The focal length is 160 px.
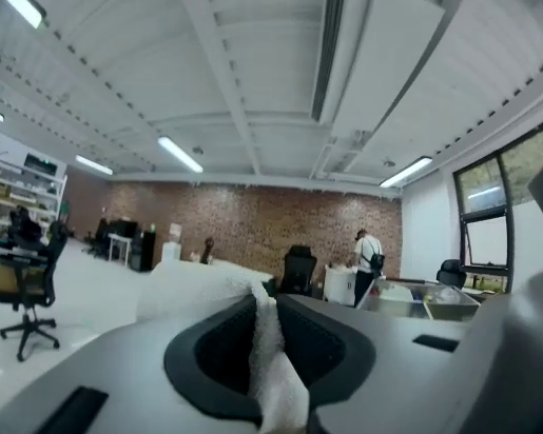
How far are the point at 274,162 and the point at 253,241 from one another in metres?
1.745

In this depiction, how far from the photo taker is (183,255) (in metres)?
3.430

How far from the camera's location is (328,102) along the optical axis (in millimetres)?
1250

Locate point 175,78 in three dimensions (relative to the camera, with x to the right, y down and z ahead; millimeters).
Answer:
(-1101, -1598, 1302)

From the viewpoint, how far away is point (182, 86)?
4.731 feet

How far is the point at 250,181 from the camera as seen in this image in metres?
3.616

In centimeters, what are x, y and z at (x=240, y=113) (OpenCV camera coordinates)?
(-39.5, -135.5, 183.1)

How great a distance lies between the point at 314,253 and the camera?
323.6 cm

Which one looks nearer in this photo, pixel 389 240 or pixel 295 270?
pixel 295 270

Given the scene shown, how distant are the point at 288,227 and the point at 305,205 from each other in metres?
0.597

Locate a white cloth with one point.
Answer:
[273, 369]

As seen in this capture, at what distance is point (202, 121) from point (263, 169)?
5.683 feet

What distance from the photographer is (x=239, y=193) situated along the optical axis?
359.3cm

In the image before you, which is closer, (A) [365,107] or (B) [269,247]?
(A) [365,107]

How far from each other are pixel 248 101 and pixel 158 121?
1.599 meters

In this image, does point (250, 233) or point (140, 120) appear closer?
point (140, 120)

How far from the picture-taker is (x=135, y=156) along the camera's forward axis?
315.9 cm

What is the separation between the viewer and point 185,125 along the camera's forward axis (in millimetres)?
2183
